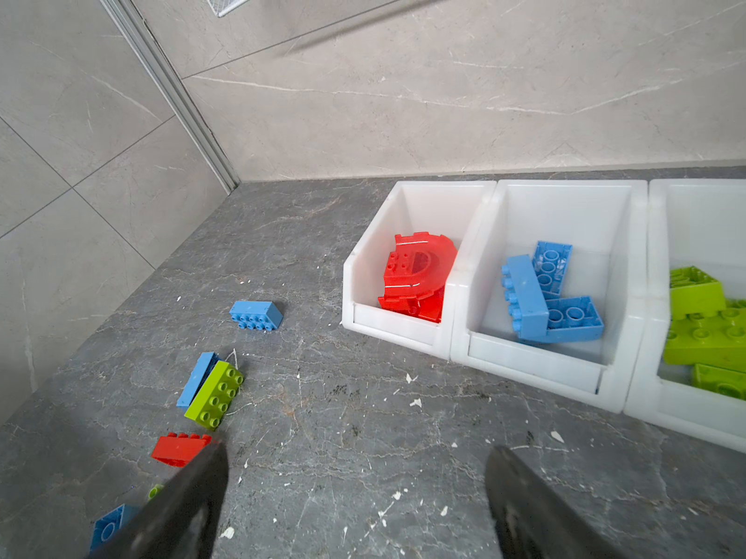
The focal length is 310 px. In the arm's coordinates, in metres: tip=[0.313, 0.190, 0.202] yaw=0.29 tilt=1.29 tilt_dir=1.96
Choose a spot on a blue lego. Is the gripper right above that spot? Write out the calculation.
Blue lego: pixel (257, 315)
Where the gripper would land: (438, 554)
Offset right in the image: about -0.184 m
Offset up in the image: about 0.229 m
Image right, in the arm's axes = (cos(yaw), sin(yaw)) = (cos(0.29), sin(0.29)) = (0.958, 0.286)
Image up, in the arm's axes = (-sin(yaw), cos(yaw)) = (-0.286, 0.958)
Move = offset right * image right + offset up * image up = -0.184 * (0.958, 0.286) + 0.229 * (-0.286, 0.958) = (-0.242, 0.167) m
Goal = tip + move = (0.313, 0.190) + (-0.242, 0.167) = (0.071, 0.357) m
Length of the move = sqrt((-0.242)^2 + 0.167^2) = 0.294 m
Lined up (within 0.02 m)? 0.294 >= 0.02, so no
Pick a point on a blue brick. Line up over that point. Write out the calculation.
Blue brick: pixel (527, 307)
Where the gripper would land: (438, 554)
Offset right in the image: about 0.105 m
Offset up in the image: about 0.131 m
Image right, in the arm's axes = (cos(yaw), sin(yaw)) = (cos(0.29), sin(0.29)) = (0.958, 0.286)
Image up, in the arm's axes = (-sin(yaw), cos(yaw)) = (-0.286, 0.958)
Move = offset right * image right + offset up * image up = 0.105 * (0.958, 0.286) + 0.131 * (-0.286, 0.958) = (0.063, 0.156) m
Goal = tip + move = (0.313, 0.190) + (0.063, 0.156) = (0.376, 0.346) m
Length of the move = sqrt(0.063^2 + 0.156^2) = 0.168 m
Lined up before the move (within 0.02 m)? 0.168 >= 0.02, so no
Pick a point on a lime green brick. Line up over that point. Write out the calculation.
Lime green brick: pixel (207, 410)
Where the gripper would land: (438, 554)
Offset right in the image: about -0.222 m
Offset up in the image: about 0.122 m
Image right, in the arm's axes = (cos(yaw), sin(yaw)) = (cos(0.29), sin(0.29)) = (0.958, 0.286)
Image up, in the arm's axes = (-sin(yaw), cos(yaw)) = (-0.286, 0.958)
Move = offset right * image right + offset up * image up = -0.222 * (0.958, 0.286) + 0.122 * (-0.286, 0.958) = (-0.248, 0.053) m
Goal = tip + move = (0.313, 0.190) + (-0.248, 0.053) = (0.065, 0.243) m
Length of the move = sqrt((-0.248)^2 + 0.053^2) = 0.254 m
Lined up before the move (within 0.02 m)? 0.254 >= 0.02, so no
